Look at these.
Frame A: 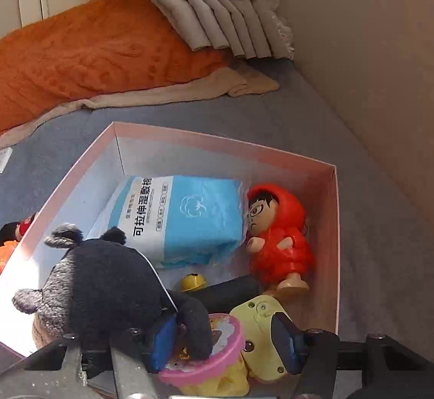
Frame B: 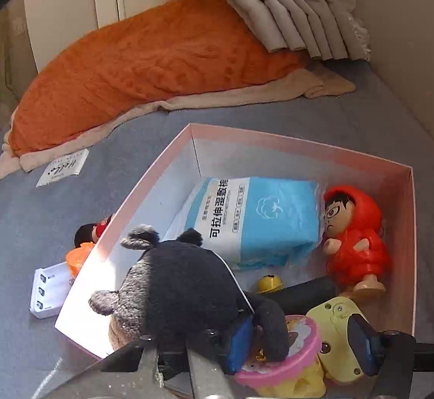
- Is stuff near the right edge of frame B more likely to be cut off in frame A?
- no
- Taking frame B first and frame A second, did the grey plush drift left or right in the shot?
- left
